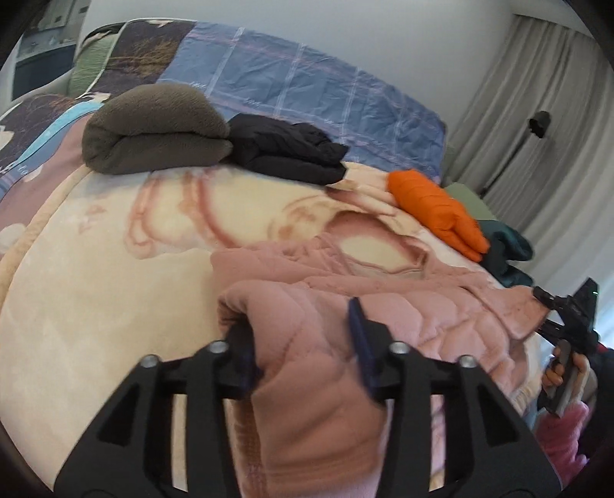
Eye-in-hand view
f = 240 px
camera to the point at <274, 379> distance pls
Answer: Approx. 0.081 metres.
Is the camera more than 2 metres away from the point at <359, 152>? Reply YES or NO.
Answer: NO.
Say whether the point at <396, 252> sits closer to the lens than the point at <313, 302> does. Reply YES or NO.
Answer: NO.
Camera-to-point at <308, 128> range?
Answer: Approx. 0.542 metres.
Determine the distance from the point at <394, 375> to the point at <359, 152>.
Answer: Approx. 1.072 metres.
